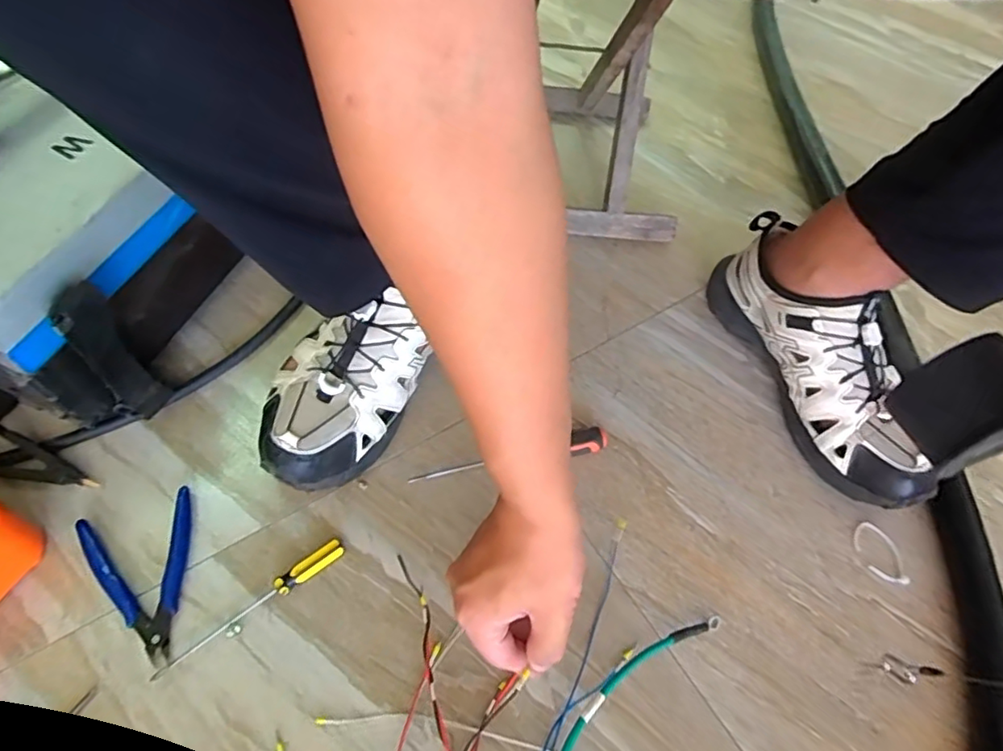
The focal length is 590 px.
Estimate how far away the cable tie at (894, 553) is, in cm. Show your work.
Edges: (853, 531), (910, 582)
Actual size across the view ≈ 6.4 cm
Size in pixels = sqrt((910 - 853)^2 + (582 - 531)^2) = 76 px
Distance from the camera = focal length * actual size / size in pixels = 590 * 6.4 / 76 = 49.7 cm
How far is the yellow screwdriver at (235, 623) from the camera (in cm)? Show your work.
Edges: (154, 680), (341, 542)
Actual size across the view ≈ 16.7 cm
Size in pixels = sqrt((341 - 154)^2 + (680 - 542)^2) = 232 px
Distance from the camera = focal length * actual size / size in pixels = 590 * 16.7 / 232 = 42.5 cm
